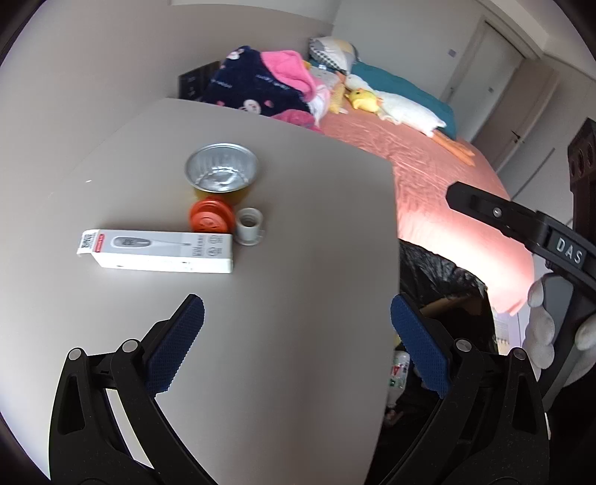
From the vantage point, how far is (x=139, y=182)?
23.4 cm

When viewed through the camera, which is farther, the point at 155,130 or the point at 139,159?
the point at 155,130

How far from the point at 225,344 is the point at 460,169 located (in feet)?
5.211

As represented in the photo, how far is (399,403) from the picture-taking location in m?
0.381

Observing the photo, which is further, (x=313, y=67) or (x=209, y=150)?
(x=313, y=67)

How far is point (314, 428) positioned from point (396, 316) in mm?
132

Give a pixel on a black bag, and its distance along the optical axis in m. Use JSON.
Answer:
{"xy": [440, 272], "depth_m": 0.414}

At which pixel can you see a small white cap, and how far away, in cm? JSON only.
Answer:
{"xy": [250, 226], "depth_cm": 22.3}

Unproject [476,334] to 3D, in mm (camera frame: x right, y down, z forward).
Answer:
(388, 212, 358)

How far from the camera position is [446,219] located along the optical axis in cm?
83.3

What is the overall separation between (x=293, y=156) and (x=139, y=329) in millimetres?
294

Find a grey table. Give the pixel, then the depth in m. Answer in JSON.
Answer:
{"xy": [306, 299], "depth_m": 0.209}

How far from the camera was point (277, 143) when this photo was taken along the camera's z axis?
335mm

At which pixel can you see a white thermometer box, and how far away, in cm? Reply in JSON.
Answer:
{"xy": [157, 251], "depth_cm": 16.9}

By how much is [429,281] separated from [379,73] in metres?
1.776

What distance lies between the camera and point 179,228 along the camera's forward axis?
21.6 centimetres

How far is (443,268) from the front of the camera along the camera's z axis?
41.0 cm

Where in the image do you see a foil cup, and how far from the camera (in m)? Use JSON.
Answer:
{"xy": [222, 172], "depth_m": 0.267}

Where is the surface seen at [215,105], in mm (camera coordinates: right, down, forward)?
(-163, -255, 372)

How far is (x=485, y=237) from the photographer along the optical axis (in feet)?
2.801

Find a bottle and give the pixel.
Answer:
(398,373)

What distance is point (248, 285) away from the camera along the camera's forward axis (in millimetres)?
202

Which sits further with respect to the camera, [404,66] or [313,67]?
[404,66]
